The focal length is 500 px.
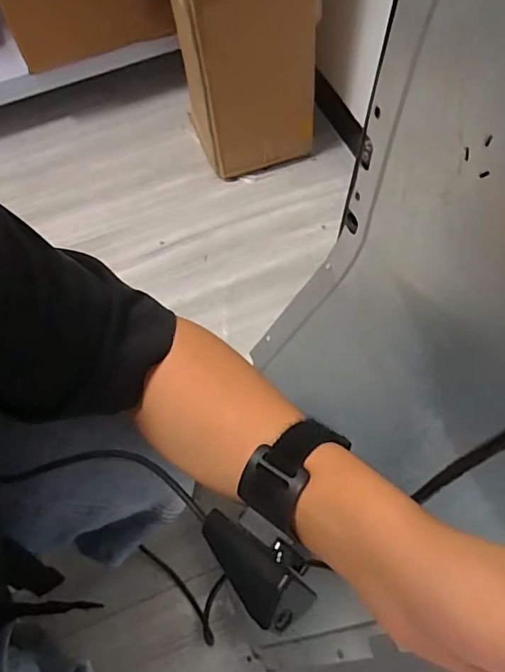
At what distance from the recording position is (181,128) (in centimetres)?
107.7

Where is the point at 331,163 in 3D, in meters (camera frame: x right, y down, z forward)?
(0.159, -0.358, 1.028)

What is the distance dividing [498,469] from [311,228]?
73.2 cm

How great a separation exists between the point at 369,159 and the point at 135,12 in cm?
82.3

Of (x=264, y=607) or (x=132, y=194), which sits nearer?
(x=264, y=607)

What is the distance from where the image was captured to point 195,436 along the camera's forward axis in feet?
0.986

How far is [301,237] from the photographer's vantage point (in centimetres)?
96.1

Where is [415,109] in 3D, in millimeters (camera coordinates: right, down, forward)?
(82, -116, 256)

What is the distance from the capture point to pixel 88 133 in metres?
1.096

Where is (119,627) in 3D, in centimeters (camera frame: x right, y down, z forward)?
(-18.9, 41.0, 70.4)

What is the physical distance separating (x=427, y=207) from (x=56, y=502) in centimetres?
37.3

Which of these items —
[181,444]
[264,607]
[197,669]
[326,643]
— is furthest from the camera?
[197,669]

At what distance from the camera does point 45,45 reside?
0.887 metres

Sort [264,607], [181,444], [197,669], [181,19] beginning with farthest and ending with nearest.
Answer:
[181,19] > [197,669] > [181,444] > [264,607]

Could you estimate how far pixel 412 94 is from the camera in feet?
0.829

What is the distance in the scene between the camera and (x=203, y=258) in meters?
0.944

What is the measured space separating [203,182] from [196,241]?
0.147 metres

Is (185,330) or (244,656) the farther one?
(244,656)

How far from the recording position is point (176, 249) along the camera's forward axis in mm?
950

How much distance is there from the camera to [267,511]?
0.267 metres

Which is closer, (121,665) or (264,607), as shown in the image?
(264,607)

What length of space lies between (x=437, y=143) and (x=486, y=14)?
6.3 centimetres

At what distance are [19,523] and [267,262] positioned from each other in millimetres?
635
